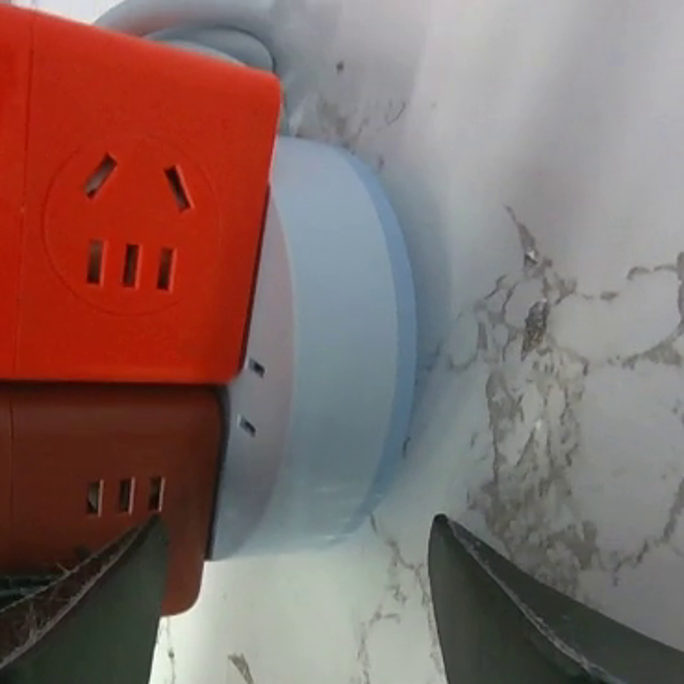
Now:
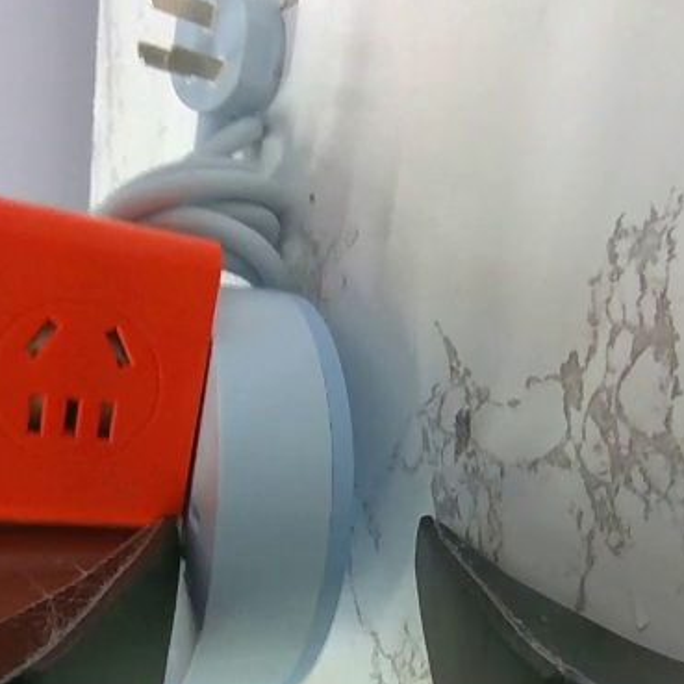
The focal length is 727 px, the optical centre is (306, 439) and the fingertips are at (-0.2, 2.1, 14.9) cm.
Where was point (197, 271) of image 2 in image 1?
[256, 106]
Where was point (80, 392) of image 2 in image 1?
[140, 238]
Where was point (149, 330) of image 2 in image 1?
[209, 170]
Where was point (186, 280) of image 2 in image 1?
[245, 116]
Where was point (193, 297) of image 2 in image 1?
[252, 135]
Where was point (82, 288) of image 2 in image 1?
[141, 121]
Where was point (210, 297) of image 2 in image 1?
[268, 137]
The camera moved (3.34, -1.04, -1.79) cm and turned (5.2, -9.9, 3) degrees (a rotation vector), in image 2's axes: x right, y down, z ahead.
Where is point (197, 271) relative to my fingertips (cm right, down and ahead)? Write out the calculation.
Same point in image 1: (256, 106)
Lens distortion: small
Without the rotation = (256, 106) rotated by (-5.2, 9.9, -3) degrees = (366, 182)
Parallax in x = 366 - 197 = 169 px
Pixels from centre = 366 - 306 = 60 px
Depth = (focal length · move right - pixels from centre · move ahead) / parallax = (727 · 3.34 - 60 · (-1.79)) / 169 = (2428.18 - (-107.4)) / 169 = 2535.58 / 169 = 15.0 cm
Right of the camera = (x - centre x) · depth / focal length = (197 - 306) · 15.0 / 727 = -2.2 cm
Down from the camera = (y - centre y) · depth / focal length = (271 - 439) · 15.0 / 727 = -3.5 cm
From the fingertips = (right, down, depth) - fingertips = (-2.2, -3.5, 15.0) - (-0.2, 2.1, 14.9) = (-2.0, -5.6, 0.1) cm
If I closed now, would that point be between the fingertips? no
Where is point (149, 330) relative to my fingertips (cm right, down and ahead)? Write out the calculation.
Same point in image 1: (209, 170)
Lens distortion: small
Without the rotation = (209, 170) rotated by (-5.2, 9.9, -3) degrees = (324, 247)
Parallax in x = 324 - 149 = 175 px
Pixels from centre = 324 - 306 = 18 px
Depth = (focal length · move right - pixels from centre · move ahead) / parallax = (727 · 3.34 - 18 · (-1.79)) / 175 = (2428.18 - (-32.22)) / 175 = 2460.4 / 175 = 14.1 cm
Right of the camera = (x - centre x) · depth / focal length = (149 - 306) · 14.1 / 727 = -3.0 cm
Down from the camera = (y - centre y) · depth / focal length = (330 - 439) · 14.1 / 727 = -2.1 cm
From the fingertips = (right, down, depth) - fingertips = (-3.0, -2.1, 14.1) - (-0.2, 2.1, 14.9) = (-2.8, -4.2, -0.8) cm
If I closed now, would that point be between the fingertips? no
